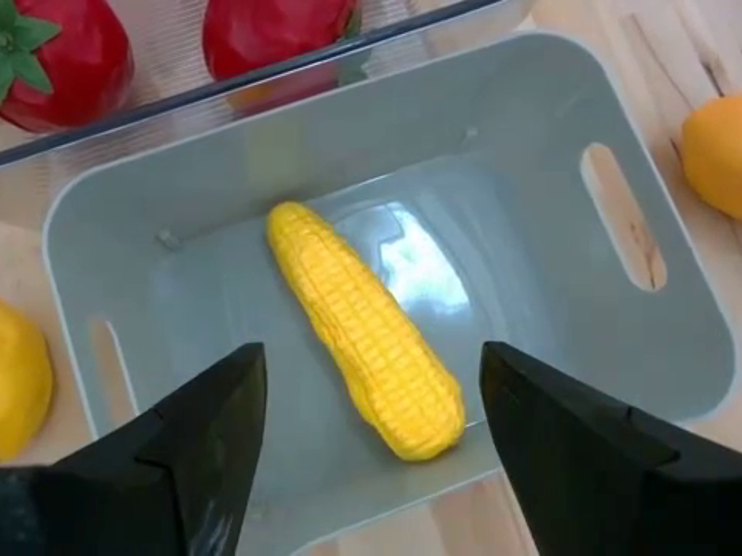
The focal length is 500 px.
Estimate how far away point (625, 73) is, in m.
0.26
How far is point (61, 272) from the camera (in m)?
0.16
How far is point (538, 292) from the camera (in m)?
0.23
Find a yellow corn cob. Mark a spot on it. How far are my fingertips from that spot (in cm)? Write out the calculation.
Where the fingertips would meet: pixel (375, 369), depth ≈ 10.9 cm
Yellow corn cob: pixel (405, 394), depth ≈ 19.0 cm
Forward = object depth - fingertip depth = 19.0 - 10.9 = 8.1 cm
Right of the fingertips ≈ 2.0 cm
Down from the fingertips ≈ 2.3 cm
Total distance = √(forward² + right² + down²) = √(8.1² + 2.0² + 2.3²) = 8.7 cm
